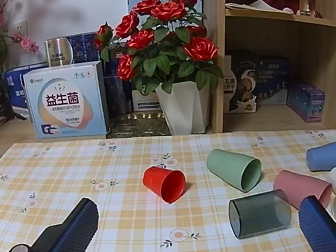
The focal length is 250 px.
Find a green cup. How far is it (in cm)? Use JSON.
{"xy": [234, 169], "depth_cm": 48.5}
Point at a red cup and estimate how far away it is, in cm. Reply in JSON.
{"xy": [164, 183], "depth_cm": 48.4}
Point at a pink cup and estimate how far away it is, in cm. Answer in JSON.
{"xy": [302, 188], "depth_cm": 41.8}
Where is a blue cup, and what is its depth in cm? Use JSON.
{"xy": [330, 155], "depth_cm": 52.5}
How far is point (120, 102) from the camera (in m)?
0.905
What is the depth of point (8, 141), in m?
0.756
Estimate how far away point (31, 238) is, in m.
0.357
